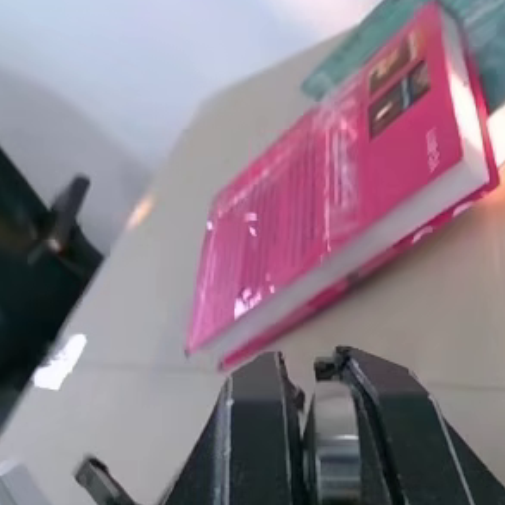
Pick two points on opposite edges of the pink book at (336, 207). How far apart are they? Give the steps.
True size ≈ 24.6 cm
Edge pixels: (189, 342), (476, 80)
Apparent size = sqrt((476 - 189)^2 + (342 - 80)^2) = 389 px
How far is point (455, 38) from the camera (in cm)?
39.3
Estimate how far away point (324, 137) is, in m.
0.447
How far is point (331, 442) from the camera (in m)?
0.067
